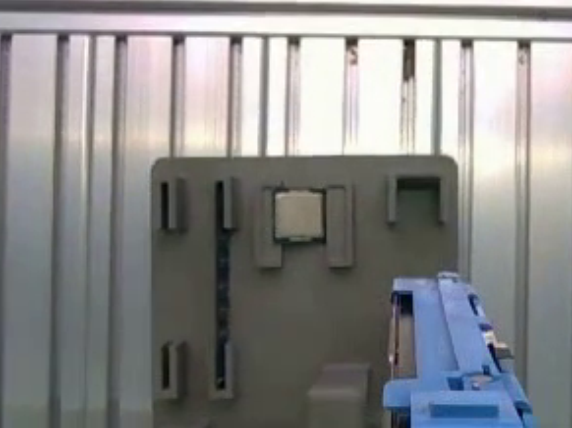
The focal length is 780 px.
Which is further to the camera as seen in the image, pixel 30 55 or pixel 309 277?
pixel 30 55

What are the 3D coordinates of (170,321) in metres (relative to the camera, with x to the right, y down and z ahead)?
(-0.076, 0.073, 0.542)

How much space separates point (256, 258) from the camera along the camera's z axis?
1.729ft

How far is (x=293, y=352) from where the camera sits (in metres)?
0.529

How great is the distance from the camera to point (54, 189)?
567mm

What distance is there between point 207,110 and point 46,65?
11.7cm

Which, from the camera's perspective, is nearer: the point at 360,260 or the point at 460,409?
the point at 460,409

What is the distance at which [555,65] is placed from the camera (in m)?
0.526

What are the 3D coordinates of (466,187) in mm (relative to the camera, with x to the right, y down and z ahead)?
(125, -18, 529)

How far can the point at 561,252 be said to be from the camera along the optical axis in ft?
1.698

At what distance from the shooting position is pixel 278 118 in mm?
548

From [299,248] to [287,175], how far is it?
0.050m

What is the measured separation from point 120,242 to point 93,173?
0.168 feet

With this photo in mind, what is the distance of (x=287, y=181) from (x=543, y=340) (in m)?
0.206

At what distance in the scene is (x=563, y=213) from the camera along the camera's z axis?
519 mm

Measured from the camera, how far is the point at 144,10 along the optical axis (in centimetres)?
57.0

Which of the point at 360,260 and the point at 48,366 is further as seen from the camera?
the point at 48,366

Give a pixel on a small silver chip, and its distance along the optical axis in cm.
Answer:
(299,216), 52.4 cm
